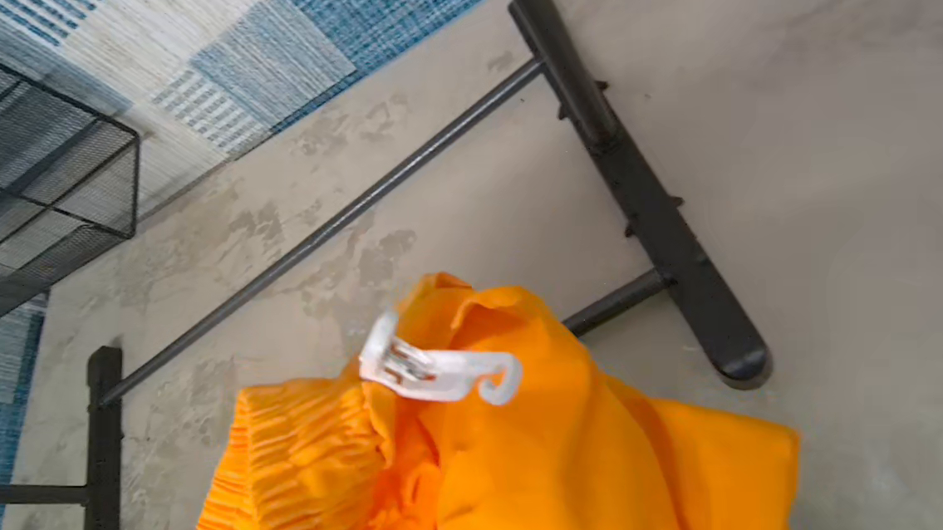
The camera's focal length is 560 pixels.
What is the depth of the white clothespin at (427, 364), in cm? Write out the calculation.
True size ≈ 4.8 cm
Opposite edges: (365, 342), (514, 395)
Apparent size = √((514 - 365)² + (395 - 342)²) = 158 px
Distance from the camera = focal length · true size / apparent size = 560 · 4.8 / 158 = 17.0 cm
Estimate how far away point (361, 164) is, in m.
0.521
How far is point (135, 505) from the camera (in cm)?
55.2
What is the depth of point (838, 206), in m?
0.297
